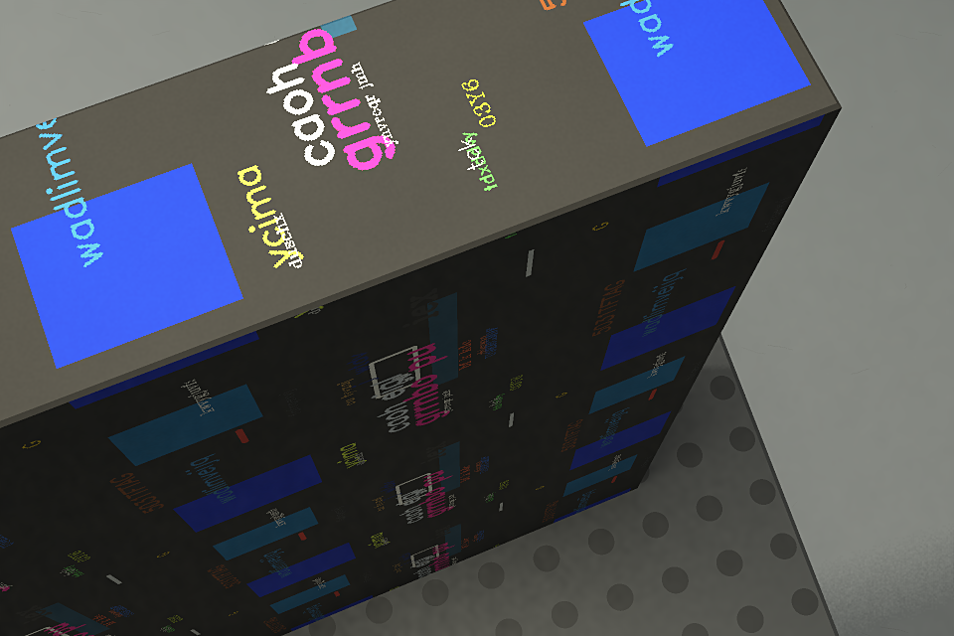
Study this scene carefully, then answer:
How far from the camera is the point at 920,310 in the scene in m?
1.300

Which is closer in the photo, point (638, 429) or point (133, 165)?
point (133, 165)

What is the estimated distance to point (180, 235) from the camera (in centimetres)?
22.1

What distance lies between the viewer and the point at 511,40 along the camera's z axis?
234 millimetres

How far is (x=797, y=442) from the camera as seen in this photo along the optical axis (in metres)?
1.254

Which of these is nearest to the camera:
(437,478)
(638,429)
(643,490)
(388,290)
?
(388,290)

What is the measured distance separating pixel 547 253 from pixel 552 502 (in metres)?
0.236

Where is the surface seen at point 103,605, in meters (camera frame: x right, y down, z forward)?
(-0.094, 0.073, 0.341)

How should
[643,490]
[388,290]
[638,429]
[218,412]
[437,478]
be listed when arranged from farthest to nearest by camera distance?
[643,490] → [638,429] → [437,478] → [218,412] → [388,290]

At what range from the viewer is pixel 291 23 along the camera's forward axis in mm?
1403

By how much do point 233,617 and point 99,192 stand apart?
228 mm

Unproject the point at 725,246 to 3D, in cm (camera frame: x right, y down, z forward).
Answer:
(5.1, -1.5, 27.7)

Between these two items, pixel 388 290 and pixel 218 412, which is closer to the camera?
pixel 388 290

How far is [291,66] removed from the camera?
0.232m

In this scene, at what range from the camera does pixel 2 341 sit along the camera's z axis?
0.705 ft

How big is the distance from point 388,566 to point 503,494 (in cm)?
5.7

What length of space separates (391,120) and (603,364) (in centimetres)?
11.3

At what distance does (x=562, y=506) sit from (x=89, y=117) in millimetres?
285

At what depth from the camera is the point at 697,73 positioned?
23.2 centimetres

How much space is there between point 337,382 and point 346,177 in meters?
0.047

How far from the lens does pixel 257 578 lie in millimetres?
385

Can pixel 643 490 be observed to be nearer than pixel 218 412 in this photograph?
No

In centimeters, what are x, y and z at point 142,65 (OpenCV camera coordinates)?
(-34.3, -25.9, 138.5)
